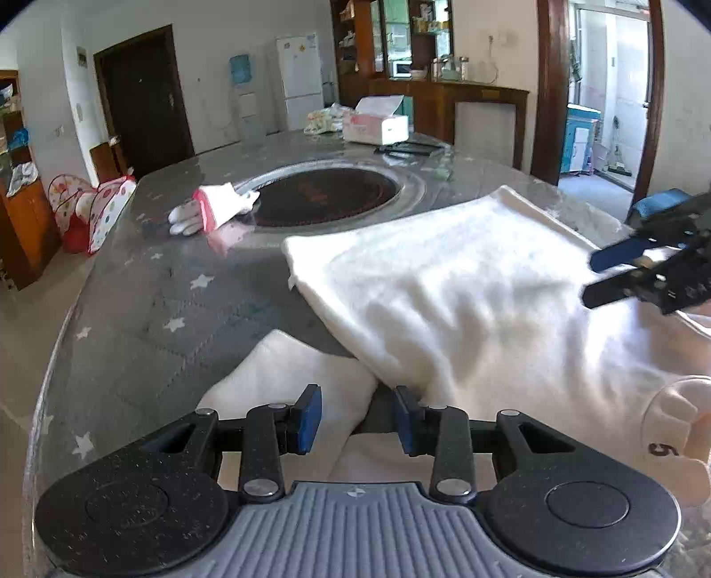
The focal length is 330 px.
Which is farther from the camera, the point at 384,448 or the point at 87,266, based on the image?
the point at 87,266

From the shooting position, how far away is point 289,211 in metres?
0.394

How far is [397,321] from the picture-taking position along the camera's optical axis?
21.3cm

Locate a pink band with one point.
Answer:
[206,213]

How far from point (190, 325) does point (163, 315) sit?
0.127ft

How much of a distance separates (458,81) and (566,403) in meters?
2.310

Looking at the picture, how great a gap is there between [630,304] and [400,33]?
4.357 m

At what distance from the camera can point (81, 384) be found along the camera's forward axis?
19.6cm

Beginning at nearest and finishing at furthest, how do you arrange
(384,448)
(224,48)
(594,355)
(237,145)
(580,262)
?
(384,448) → (594,355) → (580,262) → (237,145) → (224,48)

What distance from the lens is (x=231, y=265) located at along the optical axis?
0.302 m

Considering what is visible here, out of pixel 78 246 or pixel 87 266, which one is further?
pixel 78 246

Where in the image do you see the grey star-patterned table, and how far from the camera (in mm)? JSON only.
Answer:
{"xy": [156, 311], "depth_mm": 258}

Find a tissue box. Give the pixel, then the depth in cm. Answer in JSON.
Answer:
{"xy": [376, 125], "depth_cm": 58.5}

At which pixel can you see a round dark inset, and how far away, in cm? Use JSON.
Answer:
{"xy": [329, 196], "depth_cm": 42.2}

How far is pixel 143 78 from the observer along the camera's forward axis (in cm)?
261.5

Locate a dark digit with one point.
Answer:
(667, 449)

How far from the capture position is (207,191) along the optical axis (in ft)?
1.152

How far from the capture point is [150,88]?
2744 mm

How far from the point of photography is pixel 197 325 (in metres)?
0.239

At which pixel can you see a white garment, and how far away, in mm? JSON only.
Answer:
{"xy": [467, 303], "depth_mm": 228}

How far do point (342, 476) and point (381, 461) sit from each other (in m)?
0.021

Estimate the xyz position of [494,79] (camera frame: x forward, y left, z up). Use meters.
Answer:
(1.771, -0.968, 1.656)

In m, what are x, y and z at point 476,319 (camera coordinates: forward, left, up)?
(0.214, -0.080, -0.005)
